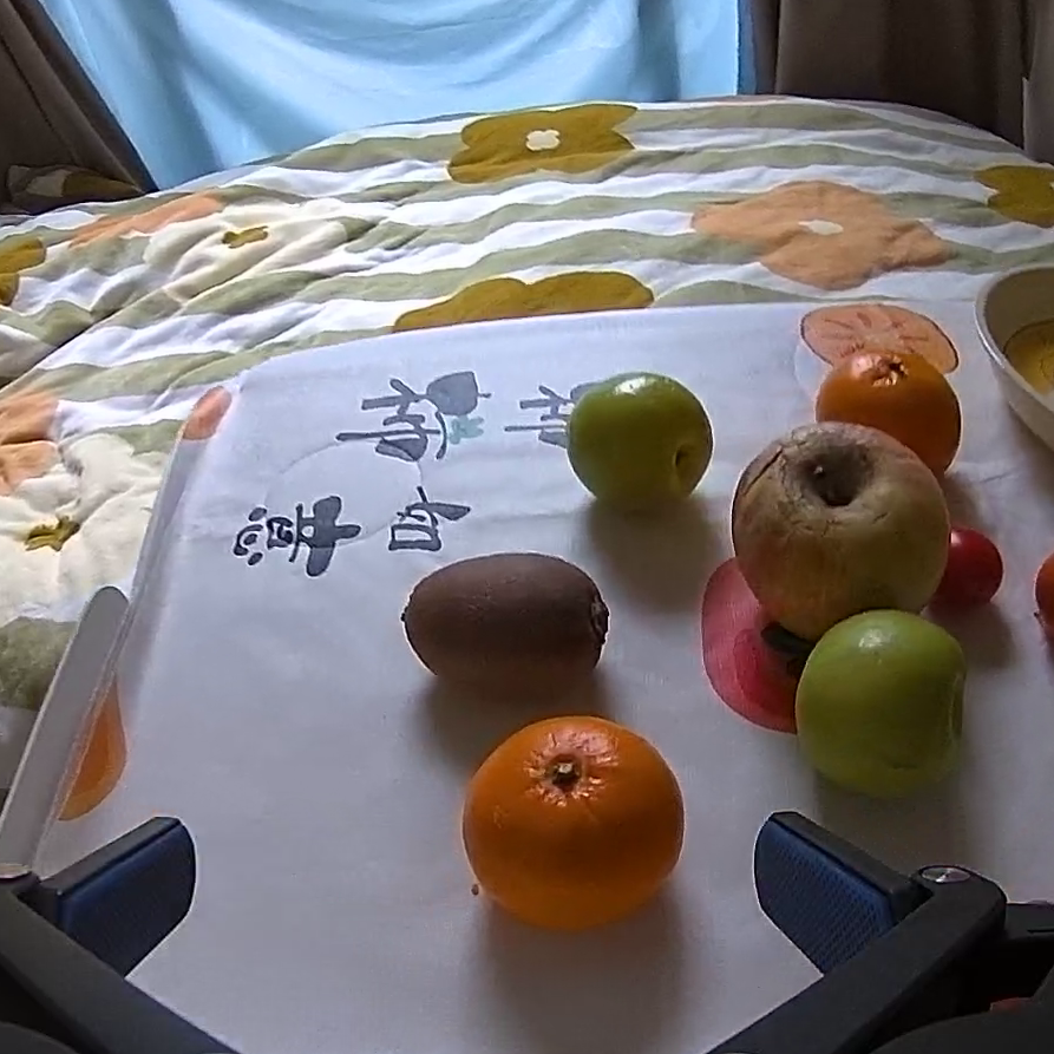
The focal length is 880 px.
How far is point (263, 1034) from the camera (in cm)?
22.3
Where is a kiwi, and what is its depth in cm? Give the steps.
Location: (505, 619)
Edges: (404, 627), (608, 627)
Apparent size = 608 - 404 = 204 px
True size ≈ 6.5 cm
Depth = focal length · true size / apparent size = 880 · 6.5 / 204 = 28.0 cm
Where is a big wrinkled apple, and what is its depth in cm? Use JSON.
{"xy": [839, 528], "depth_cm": 24.6}
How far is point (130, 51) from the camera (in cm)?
133.9
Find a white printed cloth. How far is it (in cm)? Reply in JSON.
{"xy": [314, 728], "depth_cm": 29.5}
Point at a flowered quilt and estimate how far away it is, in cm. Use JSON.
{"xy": [373, 233], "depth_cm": 103.2}
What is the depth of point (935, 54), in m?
1.177
